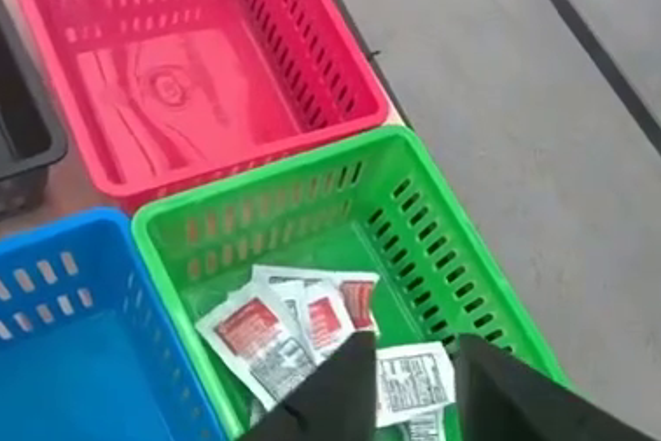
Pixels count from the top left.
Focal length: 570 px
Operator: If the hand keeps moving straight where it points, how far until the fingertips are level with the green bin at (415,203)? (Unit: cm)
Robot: Roughly 13.1 cm.
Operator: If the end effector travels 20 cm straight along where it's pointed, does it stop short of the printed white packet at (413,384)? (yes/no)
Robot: No.
